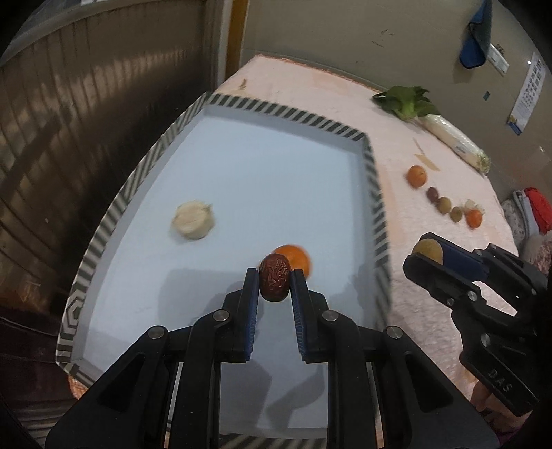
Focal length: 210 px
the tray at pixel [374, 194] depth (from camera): 7.9 inches
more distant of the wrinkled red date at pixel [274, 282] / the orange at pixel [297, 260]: the orange
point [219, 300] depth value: 5.8 inches
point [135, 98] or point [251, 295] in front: point [251, 295]
